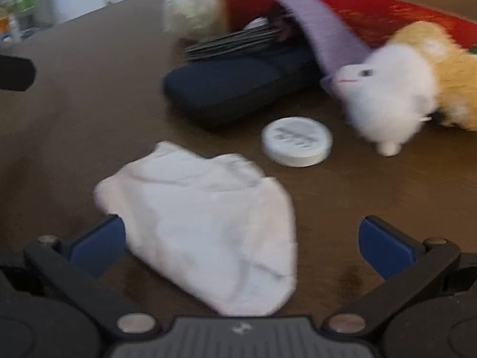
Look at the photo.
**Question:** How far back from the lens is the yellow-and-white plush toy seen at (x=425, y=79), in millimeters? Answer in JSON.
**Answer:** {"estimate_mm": 213}

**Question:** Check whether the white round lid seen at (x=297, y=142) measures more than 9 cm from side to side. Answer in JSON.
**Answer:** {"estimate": false}

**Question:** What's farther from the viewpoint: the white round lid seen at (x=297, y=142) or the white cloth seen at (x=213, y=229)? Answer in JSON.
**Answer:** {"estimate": "white round lid"}

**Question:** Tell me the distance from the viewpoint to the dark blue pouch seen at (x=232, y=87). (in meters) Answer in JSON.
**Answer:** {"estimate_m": 0.244}

